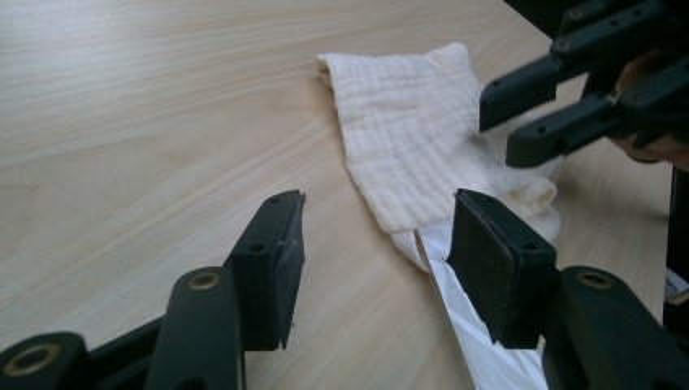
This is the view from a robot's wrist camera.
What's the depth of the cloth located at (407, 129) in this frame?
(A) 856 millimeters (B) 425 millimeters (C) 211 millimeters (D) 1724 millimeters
C
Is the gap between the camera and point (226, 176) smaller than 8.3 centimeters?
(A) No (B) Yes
A
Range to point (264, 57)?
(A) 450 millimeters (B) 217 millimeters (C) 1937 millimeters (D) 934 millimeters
B
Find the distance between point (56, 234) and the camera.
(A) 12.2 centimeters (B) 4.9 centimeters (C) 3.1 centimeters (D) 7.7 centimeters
A
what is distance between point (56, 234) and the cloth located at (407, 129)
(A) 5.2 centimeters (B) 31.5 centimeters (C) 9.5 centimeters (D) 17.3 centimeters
D
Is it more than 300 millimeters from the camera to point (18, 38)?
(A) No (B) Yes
A
